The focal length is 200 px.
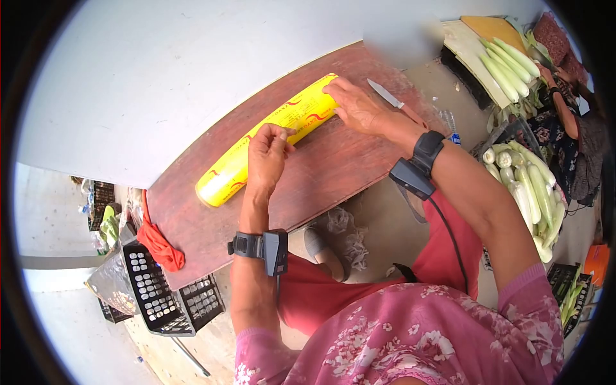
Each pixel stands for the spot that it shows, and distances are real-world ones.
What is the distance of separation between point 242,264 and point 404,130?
31.7 centimetres

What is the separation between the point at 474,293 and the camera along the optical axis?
29.3 cm

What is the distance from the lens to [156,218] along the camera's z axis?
21.70 inches

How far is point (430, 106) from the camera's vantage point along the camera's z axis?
0.41m

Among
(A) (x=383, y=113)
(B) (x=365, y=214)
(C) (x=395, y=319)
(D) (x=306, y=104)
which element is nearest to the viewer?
(C) (x=395, y=319)

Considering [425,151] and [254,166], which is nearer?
[425,151]

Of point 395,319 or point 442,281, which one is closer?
point 395,319

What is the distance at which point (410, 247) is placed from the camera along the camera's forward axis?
63.4 centimetres

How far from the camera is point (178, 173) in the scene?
54.5 centimetres

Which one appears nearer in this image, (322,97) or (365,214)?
(322,97)

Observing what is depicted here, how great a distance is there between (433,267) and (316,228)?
450 mm

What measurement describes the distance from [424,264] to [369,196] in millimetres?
382

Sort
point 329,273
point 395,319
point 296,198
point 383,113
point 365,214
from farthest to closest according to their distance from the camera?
1. point 365,214
2. point 329,273
3. point 296,198
4. point 383,113
5. point 395,319

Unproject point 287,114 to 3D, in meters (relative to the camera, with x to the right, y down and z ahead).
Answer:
(-0.058, -0.173, 0.380)

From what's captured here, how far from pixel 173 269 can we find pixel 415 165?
2.293 ft

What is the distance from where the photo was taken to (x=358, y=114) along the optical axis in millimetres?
288

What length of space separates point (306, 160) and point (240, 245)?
0.25m

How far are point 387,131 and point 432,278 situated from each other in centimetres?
29.6

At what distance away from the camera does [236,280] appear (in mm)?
272

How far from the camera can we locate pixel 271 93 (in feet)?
1.63

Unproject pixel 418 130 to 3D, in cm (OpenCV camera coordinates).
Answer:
(15.2, -9.9, 24.9)

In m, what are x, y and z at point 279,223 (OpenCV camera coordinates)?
(-0.082, 0.059, 0.450)

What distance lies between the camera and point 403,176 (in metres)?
0.26
